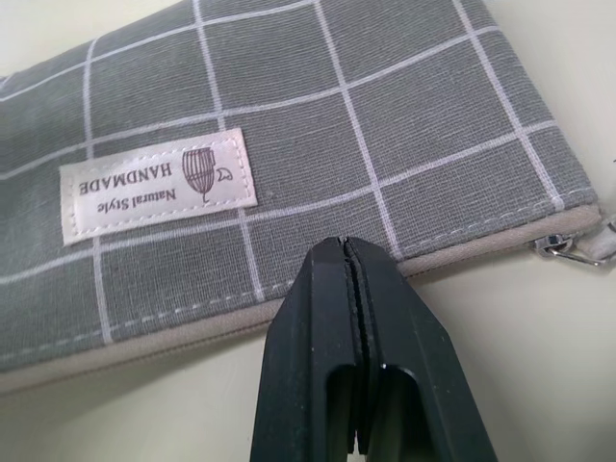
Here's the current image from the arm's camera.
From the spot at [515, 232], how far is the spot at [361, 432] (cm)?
Looks like 5.7 cm.
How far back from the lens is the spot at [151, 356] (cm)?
About 9.4 cm.
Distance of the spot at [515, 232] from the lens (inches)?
Approximately 3.4 in.
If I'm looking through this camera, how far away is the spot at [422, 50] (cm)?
10.8 cm from the camera.
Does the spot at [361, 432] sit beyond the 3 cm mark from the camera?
yes
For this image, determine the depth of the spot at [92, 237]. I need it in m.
Approximately 0.104 m.
